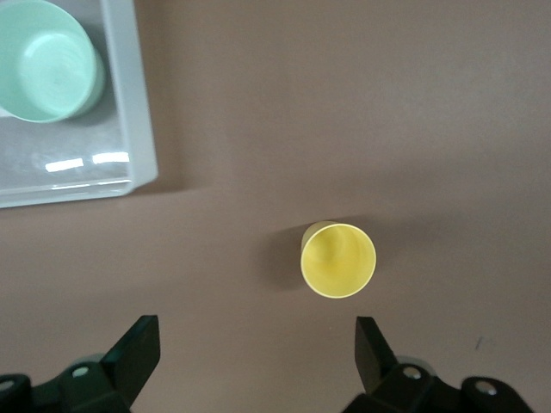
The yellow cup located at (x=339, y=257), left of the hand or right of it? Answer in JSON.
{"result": "right"}
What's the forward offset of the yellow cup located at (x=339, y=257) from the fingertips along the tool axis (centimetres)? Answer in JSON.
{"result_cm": 24}
